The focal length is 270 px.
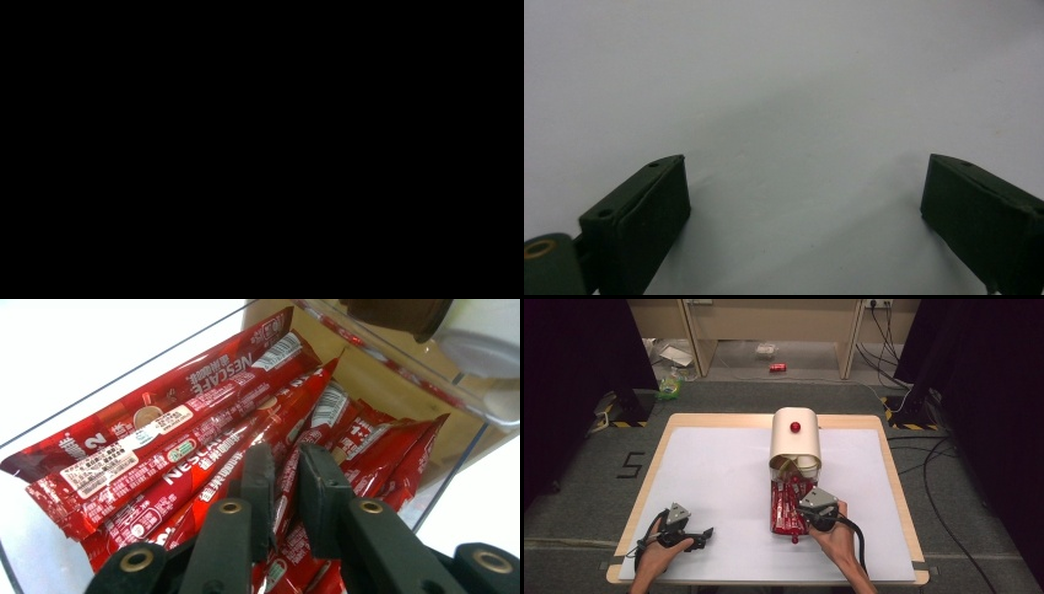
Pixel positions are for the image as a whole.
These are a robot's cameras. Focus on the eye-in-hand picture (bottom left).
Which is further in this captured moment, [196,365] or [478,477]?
[478,477]

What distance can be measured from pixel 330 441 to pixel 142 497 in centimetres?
8.9

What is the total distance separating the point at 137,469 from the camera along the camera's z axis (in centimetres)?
10.7

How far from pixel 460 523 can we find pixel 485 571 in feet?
0.562

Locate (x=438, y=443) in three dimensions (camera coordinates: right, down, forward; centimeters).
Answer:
(8.3, -0.1, 12.4)

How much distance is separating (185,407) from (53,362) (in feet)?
0.492

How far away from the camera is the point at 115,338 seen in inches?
8.84

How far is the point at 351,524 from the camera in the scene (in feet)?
0.212

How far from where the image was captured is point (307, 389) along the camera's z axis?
132mm

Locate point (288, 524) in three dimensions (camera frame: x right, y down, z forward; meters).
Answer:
(0.009, 0.025, 0.084)

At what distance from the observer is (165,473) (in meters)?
0.113

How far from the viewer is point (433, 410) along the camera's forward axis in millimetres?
125

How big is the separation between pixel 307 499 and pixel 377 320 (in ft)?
0.218

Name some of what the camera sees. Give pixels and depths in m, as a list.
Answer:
- drawer (152,362): 0.218 m

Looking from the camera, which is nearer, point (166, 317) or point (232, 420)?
point (232, 420)

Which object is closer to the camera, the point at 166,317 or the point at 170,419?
the point at 170,419

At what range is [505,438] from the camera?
8.5cm

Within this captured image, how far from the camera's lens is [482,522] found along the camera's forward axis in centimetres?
19.1
